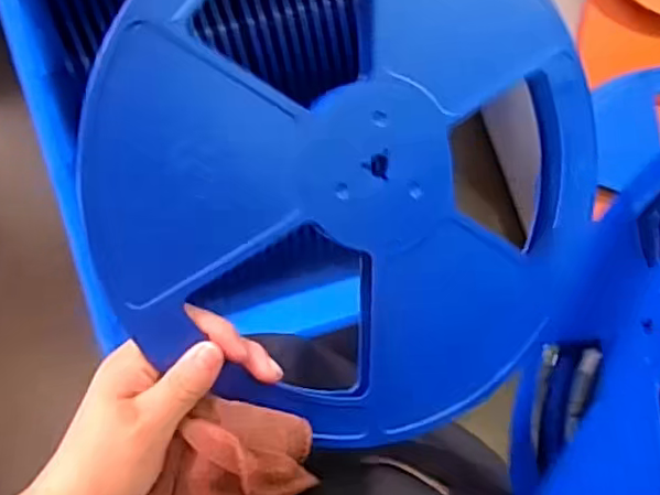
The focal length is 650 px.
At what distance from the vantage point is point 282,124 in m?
0.356

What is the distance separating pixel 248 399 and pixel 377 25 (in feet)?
0.729

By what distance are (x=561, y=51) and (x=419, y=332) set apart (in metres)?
0.203

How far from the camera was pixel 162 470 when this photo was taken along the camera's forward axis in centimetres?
35.8

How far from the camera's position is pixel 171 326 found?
1.160 feet

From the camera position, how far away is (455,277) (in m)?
0.414

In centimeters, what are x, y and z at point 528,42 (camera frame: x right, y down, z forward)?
(12.7, -13.2, 40.8)

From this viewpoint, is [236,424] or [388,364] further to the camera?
[388,364]

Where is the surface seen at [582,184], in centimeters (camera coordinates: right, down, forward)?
(16.8, -4.4, 44.1)

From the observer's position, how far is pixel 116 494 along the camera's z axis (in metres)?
0.336

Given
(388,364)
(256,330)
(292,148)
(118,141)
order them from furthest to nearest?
(256,330), (388,364), (292,148), (118,141)

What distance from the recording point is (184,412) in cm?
35.5

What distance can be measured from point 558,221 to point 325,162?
6.79 inches

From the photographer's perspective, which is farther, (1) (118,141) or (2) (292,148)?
(2) (292,148)

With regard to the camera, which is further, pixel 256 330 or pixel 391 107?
pixel 256 330

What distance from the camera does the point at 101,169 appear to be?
1.061ft

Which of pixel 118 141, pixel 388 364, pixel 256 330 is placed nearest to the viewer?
pixel 118 141

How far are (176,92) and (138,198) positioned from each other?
0.060 m

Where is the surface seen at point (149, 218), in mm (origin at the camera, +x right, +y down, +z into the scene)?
(-95, -16, 340)

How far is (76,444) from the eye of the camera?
0.344 metres

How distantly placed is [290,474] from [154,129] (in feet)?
0.618

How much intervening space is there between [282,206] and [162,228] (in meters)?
0.066

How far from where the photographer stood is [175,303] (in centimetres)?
35.1
